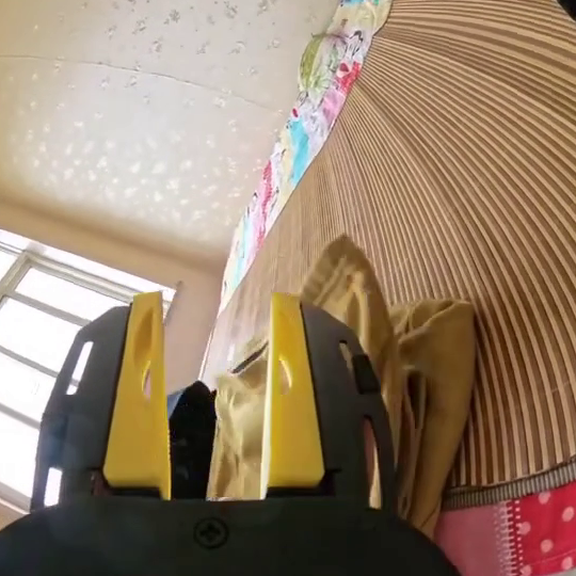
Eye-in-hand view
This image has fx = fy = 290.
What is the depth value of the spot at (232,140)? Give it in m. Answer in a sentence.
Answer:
The camera is 1.7 m from the spot at (232,140).
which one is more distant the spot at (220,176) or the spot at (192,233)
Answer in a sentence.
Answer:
My answer is the spot at (192,233).
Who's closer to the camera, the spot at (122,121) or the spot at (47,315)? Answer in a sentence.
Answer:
The spot at (122,121) is in front.
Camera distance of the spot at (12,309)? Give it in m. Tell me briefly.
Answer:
Estimated at 1.7 m.
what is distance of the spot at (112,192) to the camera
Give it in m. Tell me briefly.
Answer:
Close to 1.9 m.
